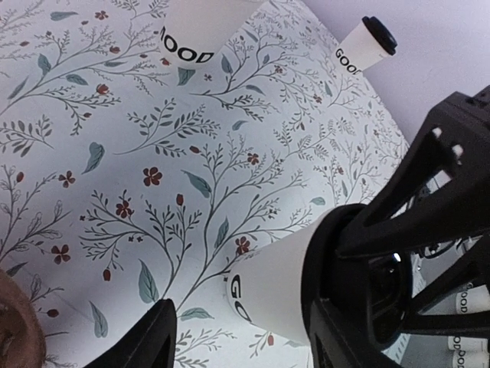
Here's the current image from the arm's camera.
Operator: Does the wide white paper coffee cup seen at <268, 295> lie closer than 3 cm to the tips of the claw? Write 1 for yes and 0 for no. If something is missing from the image, reply missing.
Robot: 0
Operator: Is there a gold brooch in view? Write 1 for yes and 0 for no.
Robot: 0
